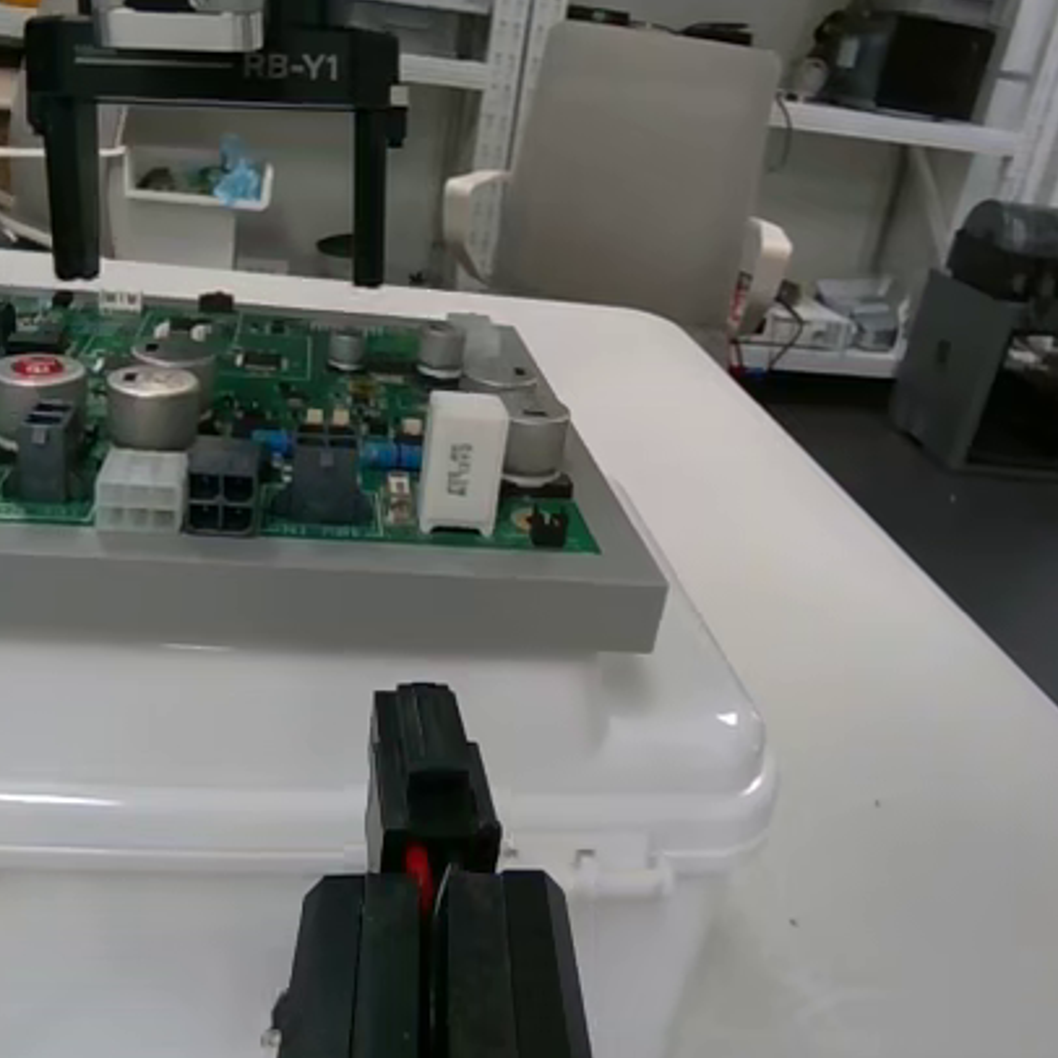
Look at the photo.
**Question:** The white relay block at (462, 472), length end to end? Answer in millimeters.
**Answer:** 24 millimeters

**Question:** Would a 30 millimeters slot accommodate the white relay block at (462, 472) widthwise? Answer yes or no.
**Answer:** yes

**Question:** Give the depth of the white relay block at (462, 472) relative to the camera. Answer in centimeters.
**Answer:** 18.4 centimeters

